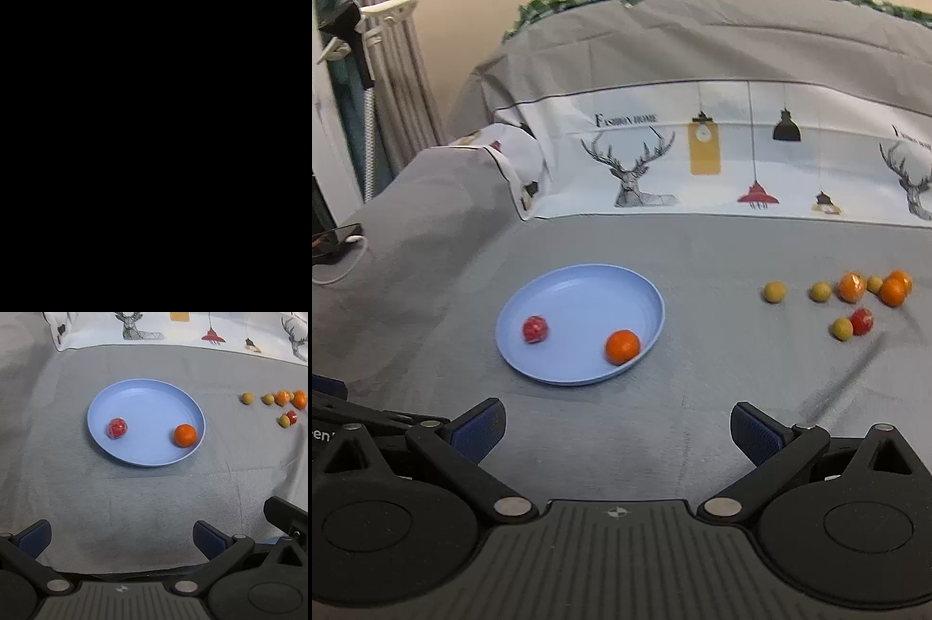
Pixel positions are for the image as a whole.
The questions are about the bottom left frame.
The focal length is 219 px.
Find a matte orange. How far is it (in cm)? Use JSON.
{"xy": [185, 435], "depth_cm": 34.1}
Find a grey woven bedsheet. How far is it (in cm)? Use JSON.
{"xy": [12, 450], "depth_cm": 31.7}
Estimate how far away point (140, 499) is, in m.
0.314
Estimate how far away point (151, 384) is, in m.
0.411
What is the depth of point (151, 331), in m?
0.562
